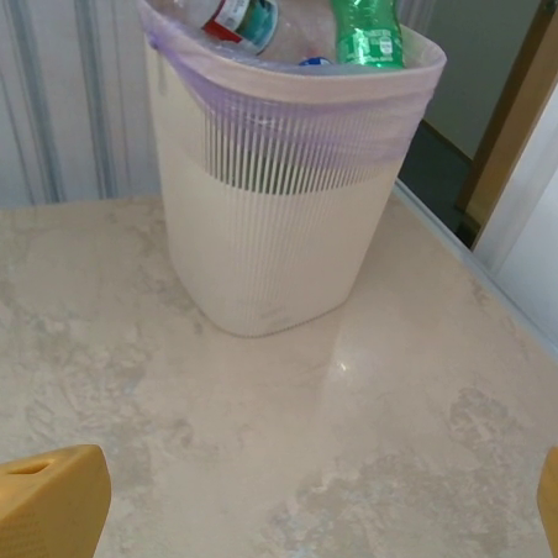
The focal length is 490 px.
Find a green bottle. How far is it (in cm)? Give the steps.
Pixel: (367, 30)
Edges: (337, 34), (401, 34)
Size in the image = 401 − 337 = 64 px
Real size ≈ 6.0 cm
Distance from the camera = focal length × real size / size in the image = 490 × 6.0 / 64 = 45.9 cm
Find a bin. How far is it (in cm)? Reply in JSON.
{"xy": [275, 210], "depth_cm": 41.4}
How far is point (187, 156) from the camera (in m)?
0.44
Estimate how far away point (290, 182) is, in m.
0.40
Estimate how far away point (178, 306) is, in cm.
56.6
